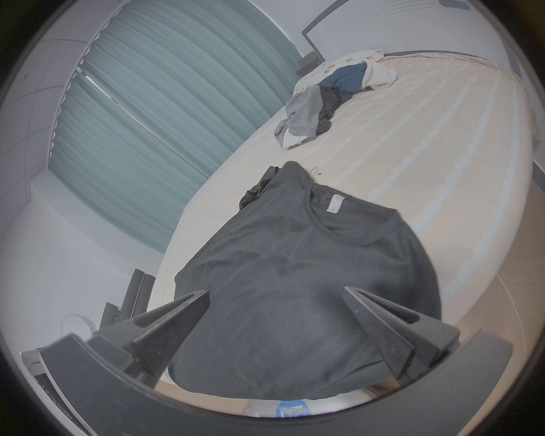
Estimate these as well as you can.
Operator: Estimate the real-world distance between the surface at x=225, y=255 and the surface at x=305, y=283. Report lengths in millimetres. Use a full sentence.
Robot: The distance of the surface at x=225, y=255 from the surface at x=305, y=283 is about 228mm.
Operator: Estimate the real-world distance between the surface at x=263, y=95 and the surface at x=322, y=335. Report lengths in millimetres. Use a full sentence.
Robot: The distance of the surface at x=263, y=95 from the surface at x=322, y=335 is about 1772mm.
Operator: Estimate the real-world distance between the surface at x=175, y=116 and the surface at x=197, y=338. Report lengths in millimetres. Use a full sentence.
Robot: The distance of the surface at x=175, y=116 from the surface at x=197, y=338 is about 1781mm.
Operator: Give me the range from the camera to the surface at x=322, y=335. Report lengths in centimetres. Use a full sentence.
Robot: The surface at x=322, y=335 is at a depth of 13.3cm.
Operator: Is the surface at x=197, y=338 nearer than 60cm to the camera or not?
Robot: Yes
